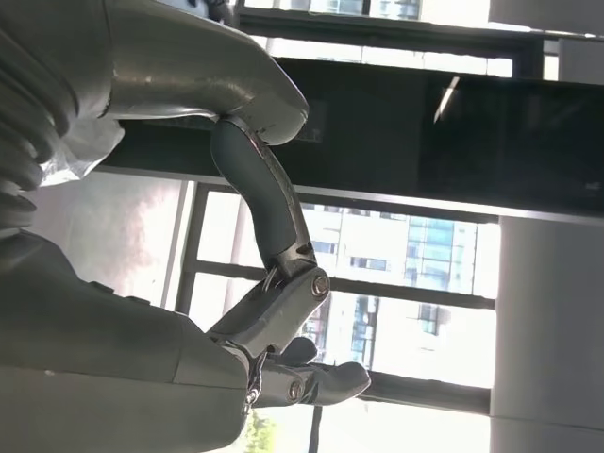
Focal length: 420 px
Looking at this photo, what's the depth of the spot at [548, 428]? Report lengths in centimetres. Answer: approximately 216.5 centimetres
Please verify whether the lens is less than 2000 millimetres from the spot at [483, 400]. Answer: no
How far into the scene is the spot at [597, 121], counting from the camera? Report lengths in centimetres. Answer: approximately 40.3 centimetres
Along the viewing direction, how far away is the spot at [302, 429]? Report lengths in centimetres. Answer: approximately 251.8 centimetres
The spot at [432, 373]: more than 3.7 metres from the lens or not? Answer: no
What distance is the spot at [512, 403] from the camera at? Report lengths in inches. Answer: approximately 86.6 inches
